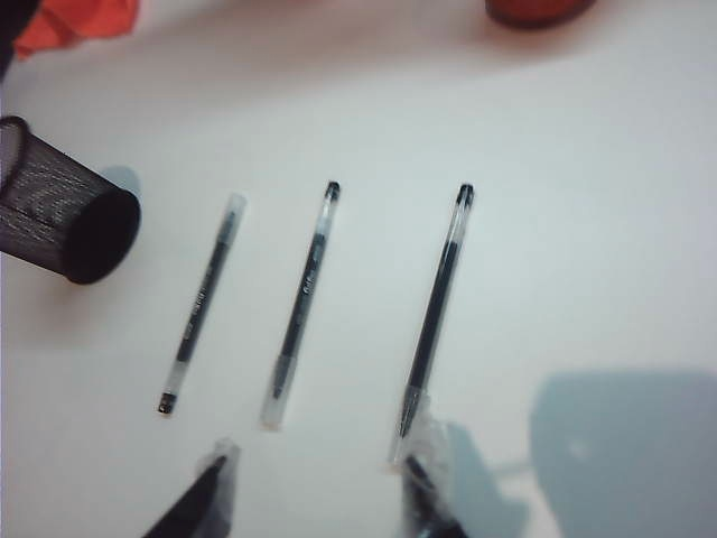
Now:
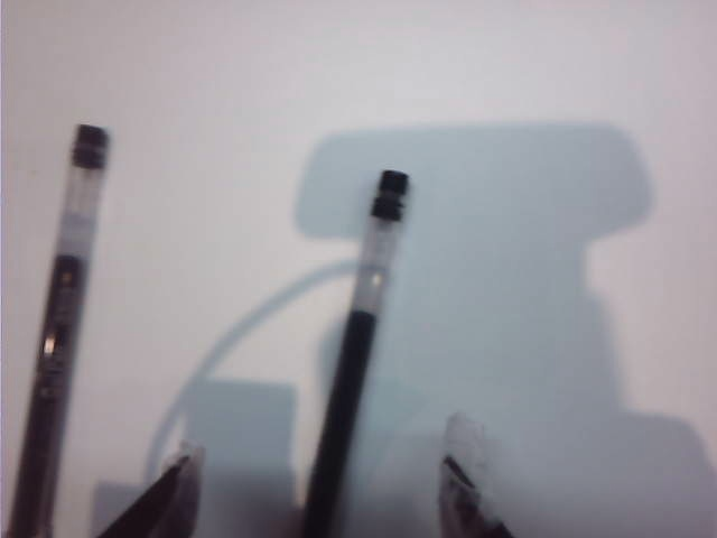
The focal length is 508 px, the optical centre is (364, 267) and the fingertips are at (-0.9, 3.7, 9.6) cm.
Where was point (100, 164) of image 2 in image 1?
[336, 198]
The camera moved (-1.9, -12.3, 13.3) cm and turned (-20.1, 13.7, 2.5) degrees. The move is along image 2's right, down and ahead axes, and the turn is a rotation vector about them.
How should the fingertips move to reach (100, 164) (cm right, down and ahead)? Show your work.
Match in image 1: (336, 198)
Lens distortion: small
With the camera's turn undone = (336, 198) rotated by (20.1, -13.7, -2.5) degrees = (189, -6)
Parallax in y = -6 - 164 = -170 px
Pixels from centre = -6 - 267 = -273 px
Depth = (focal length * move down - pixels from centre * move ahead) / parallax = (508 * (-12.3) - (-273) * 13.3) / (-170) = (-6248.4 - (-3630.9)) / (-170) = -2617.5 / (-170) = 15.4 cm
Right of the camera = (x - centre x) * depth / focal length = (100 - 364) * 15.4 / 508 = -8.0 cm
Down from the camera = (y - centre y) * depth / focal length = (164 - 267) * 15.4 / 508 = -3.1 cm
Offset = (right, down, depth) - fingertips = (-8.0, -3.1, 15.4) - (-0.9, 3.7, 9.6) = (-7.1, -6.8, 5.8) cm
If I closed now, would that point be between the fingertips? no
